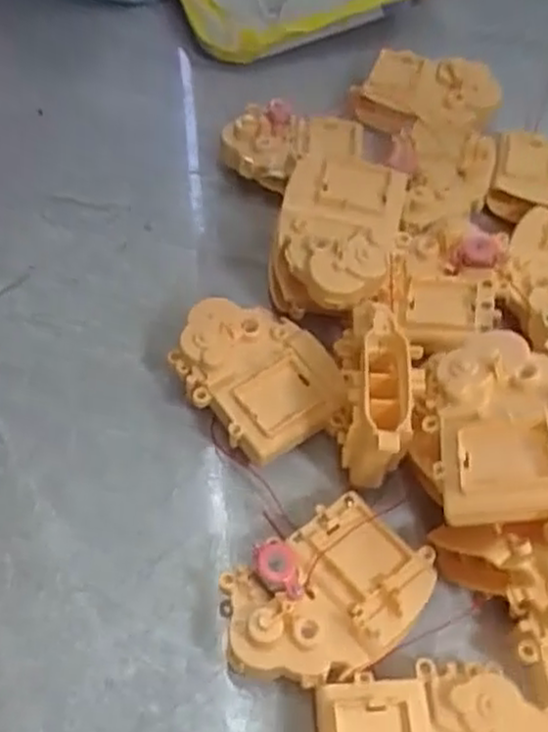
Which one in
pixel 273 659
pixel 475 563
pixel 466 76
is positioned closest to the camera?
pixel 273 659

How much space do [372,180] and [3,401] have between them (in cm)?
25.1

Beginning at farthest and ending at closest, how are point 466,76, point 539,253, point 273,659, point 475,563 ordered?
1. point 466,76
2. point 539,253
3. point 475,563
4. point 273,659

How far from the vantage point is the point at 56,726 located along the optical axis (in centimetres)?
34.3

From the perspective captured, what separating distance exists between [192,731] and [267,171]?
1.122 ft

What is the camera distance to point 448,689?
1.078 feet

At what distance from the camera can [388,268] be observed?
42.0 cm

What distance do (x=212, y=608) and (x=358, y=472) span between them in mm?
100

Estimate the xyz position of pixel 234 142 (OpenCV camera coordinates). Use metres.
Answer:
(-0.028, -0.155, 0.528)

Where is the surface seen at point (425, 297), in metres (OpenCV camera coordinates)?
(0.090, -0.041, 0.459)

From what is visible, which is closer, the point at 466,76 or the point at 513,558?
the point at 513,558

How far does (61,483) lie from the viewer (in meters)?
0.410

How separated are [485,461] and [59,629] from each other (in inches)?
8.60

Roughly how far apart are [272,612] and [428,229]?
0.263 m

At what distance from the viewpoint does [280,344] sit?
1.415 feet

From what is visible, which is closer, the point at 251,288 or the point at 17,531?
the point at 17,531

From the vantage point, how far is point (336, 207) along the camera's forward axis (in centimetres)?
44.6

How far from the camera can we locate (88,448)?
1.384 ft

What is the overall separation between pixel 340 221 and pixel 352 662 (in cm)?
23.8

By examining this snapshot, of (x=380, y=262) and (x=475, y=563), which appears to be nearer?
(x=475, y=563)

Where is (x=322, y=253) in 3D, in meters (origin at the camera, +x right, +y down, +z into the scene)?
(0.027, -0.062, 0.424)

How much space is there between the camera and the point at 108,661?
0.360m

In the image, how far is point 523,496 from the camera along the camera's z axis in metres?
0.323
